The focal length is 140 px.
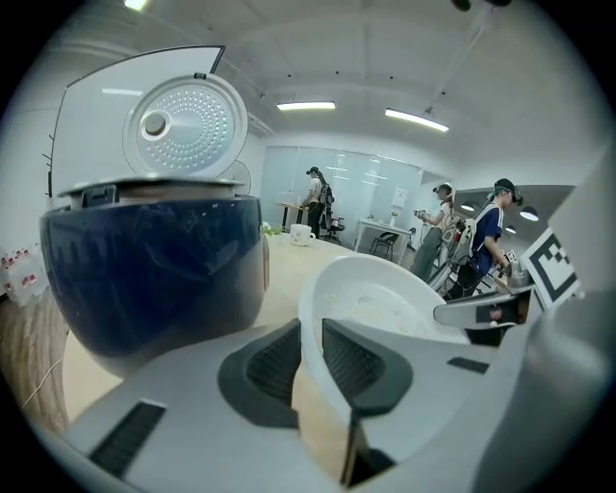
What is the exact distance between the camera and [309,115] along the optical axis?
126.55 inches

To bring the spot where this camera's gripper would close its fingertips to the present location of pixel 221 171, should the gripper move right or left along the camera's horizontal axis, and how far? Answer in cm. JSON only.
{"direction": "left", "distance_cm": 18.8}

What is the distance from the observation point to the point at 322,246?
2.407ft

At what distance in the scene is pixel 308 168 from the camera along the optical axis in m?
3.656

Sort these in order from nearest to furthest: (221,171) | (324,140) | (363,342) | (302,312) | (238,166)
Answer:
(363,342), (302,312), (221,171), (238,166), (324,140)

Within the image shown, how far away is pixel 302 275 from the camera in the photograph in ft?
1.430

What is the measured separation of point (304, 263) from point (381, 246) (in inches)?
128.87

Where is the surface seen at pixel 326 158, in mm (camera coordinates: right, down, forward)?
(490, -2397, 3463)

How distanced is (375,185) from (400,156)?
1.025m

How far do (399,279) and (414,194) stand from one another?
409.7 cm

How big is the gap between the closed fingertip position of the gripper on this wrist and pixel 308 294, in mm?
20

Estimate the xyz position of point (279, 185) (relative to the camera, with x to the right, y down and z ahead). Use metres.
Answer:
(-0.834, -1.851, 3.984)

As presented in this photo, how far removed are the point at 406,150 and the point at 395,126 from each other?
2.304 feet

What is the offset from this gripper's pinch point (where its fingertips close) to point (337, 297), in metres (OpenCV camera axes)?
(0.024, -0.001, 0.042)

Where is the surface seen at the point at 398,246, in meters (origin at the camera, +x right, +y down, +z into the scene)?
(2.117, -0.065, 3.069)

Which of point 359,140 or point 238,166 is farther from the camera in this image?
point 359,140

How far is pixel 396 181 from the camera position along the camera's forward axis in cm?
312.2

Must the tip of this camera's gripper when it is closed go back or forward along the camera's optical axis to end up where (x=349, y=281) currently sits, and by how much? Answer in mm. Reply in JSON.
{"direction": "forward", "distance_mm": 62}

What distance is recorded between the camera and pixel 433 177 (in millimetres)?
2996

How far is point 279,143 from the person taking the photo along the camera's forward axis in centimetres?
368.2

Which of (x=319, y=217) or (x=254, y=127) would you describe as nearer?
(x=319, y=217)

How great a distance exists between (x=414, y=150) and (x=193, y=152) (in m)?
4.492

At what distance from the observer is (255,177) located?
12.957ft

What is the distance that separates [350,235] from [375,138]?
265.4cm

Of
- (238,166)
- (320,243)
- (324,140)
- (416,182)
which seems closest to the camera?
(320,243)

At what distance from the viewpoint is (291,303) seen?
1.025 ft

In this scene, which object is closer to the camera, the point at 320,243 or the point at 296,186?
the point at 320,243
